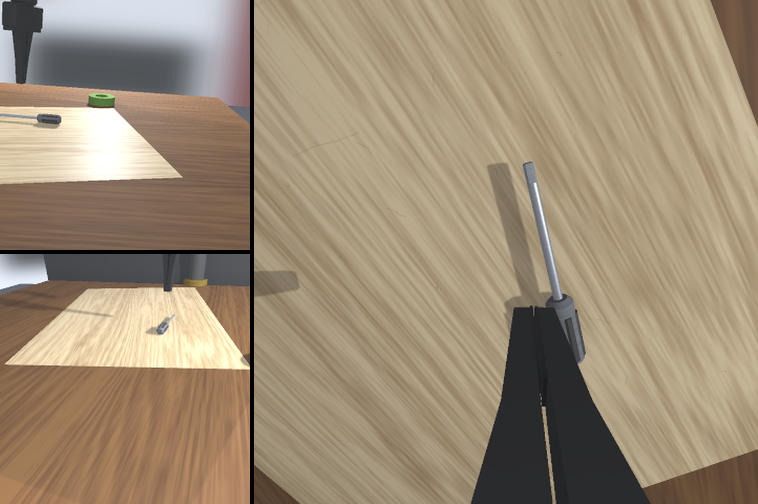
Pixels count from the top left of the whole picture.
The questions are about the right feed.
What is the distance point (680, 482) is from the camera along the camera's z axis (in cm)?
26.9

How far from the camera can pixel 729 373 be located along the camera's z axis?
229mm

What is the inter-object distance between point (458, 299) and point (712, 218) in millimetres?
151

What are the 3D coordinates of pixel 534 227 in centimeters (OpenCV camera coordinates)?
(1.6, -1.4, 20.0)

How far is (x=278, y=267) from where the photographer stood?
0.719 feet

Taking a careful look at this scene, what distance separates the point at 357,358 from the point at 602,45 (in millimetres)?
235

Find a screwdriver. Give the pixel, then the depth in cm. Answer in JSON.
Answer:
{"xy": [558, 298], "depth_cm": 20.3}

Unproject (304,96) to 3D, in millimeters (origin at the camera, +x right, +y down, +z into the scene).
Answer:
(-102, -79, 181)

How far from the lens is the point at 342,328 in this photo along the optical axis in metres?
0.233

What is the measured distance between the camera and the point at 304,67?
17.6 cm

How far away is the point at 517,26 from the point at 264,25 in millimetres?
120

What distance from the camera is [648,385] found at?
0.236m

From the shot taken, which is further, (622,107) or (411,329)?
(411,329)

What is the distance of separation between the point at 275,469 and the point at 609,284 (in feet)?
1.000

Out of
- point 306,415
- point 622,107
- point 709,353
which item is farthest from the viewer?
point 306,415

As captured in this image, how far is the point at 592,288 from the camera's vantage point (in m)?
0.212

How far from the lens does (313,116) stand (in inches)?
7.25

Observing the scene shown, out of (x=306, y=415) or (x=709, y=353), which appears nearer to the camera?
(x=709, y=353)
